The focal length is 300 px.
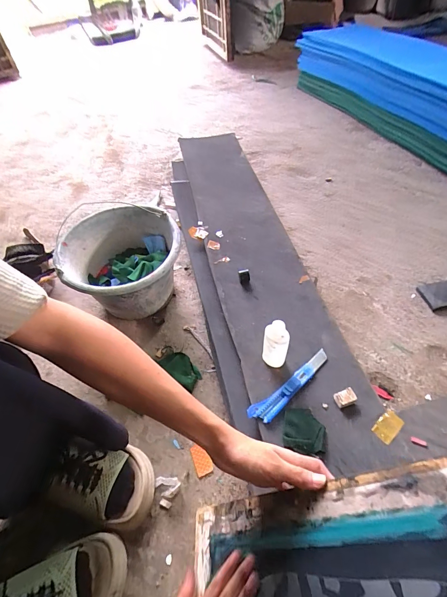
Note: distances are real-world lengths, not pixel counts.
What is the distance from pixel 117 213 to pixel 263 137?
2.516 ft

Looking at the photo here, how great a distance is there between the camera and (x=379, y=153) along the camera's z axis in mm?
1073

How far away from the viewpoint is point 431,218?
32.59 inches

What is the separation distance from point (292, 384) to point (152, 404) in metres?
0.25

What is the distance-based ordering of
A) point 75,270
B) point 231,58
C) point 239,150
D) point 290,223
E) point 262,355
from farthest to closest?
point 231,58, point 239,150, point 290,223, point 75,270, point 262,355

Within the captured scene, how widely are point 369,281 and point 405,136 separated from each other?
0.70 metres

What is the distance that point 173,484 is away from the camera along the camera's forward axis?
17.97 inches

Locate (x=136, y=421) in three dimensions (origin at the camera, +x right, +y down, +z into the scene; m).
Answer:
(-0.152, 0.215, 0.530)

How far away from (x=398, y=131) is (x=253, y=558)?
50.89 inches

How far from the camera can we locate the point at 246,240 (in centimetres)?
73.1

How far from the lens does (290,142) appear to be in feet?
3.71

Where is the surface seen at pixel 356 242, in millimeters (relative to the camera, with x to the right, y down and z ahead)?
(339, -142, 774)

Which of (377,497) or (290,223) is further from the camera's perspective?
(290,223)

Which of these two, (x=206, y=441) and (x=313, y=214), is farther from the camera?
(x=313, y=214)

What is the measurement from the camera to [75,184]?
3.481 feet

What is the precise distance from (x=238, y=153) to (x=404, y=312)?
2.395 ft

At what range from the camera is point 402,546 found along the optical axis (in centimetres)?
23.4

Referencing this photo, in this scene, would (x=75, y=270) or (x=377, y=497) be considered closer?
(x=377, y=497)

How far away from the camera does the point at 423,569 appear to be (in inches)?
8.64

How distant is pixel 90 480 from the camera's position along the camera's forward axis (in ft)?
1.38

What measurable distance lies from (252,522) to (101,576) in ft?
0.67

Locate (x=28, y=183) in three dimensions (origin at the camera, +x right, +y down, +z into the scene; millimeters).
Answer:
(-702, -415, 1094)

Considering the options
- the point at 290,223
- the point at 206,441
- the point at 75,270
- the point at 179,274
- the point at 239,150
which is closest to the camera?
the point at 206,441
